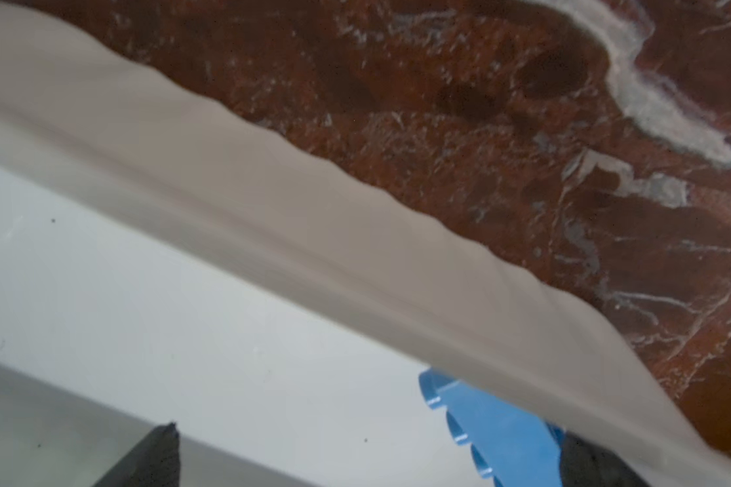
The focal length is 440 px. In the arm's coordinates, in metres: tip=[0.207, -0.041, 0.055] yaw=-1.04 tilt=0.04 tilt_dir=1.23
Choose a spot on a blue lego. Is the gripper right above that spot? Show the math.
Blue lego: at (503, 448)
Spot straight below the gripper: (367, 299)
Error right in the image ~ 0.036 m
Error up in the image ~ -0.018 m
Image right, in the arm's axes = (cos(yaw), sin(yaw)) = (cos(-1.04), sin(-1.04)) = (0.506, -0.862)
Image up, in the arm's axes = (-sin(yaw), cos(yaw)) = (0.862, 0.506)
Move = error right * image right + error up * image up = 0.036 * (0.506, -0.862) + (-0.018) * (0.862, 0.506) = (0.003, -0.040) m
New position = tip + move = (0.207, -0.041) + (0.003, -0.040) = (0.210, -0.081) m
Length of the move = sqrt(0.003**2 + (-0.040)**2) = 0.040 m
Lined up (within 0.02 m)? 0.040 >= 0.02, so no
